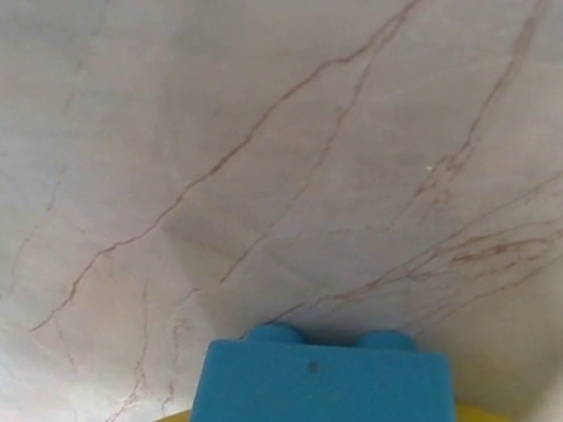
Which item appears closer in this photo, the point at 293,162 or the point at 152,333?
the point at 293,162

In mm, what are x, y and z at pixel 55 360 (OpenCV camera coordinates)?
(-39, 26, 100)

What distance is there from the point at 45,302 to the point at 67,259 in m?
0.01

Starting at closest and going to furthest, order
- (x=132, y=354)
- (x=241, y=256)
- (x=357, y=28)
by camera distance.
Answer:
1. (x=357, y=28)
2. (x=241, y=256)
3. (x=132, y=354)

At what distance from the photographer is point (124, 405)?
0.350 ft

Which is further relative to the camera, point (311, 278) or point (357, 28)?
point (311, 278)

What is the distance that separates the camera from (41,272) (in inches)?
3.32

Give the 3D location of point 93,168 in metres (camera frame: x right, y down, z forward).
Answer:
(-0.022, -0.005, 0.069)

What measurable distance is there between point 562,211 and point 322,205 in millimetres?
26

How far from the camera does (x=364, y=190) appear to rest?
0.207 ft

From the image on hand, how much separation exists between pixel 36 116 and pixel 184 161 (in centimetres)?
1.7

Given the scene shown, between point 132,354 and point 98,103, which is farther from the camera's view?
point 132,354

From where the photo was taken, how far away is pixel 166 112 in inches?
2.41

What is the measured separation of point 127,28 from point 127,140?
0.045 feet

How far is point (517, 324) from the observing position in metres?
0.07

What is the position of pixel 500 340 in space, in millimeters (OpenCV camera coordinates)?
(30, 18, 75)

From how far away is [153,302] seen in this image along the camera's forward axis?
84 mm

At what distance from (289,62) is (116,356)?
0.06m

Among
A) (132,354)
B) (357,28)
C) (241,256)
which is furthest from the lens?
(132,354)

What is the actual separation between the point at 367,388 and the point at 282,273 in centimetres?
1.8

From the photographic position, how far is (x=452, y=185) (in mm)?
60

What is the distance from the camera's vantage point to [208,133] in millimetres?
62

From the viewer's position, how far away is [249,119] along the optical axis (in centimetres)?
6.0
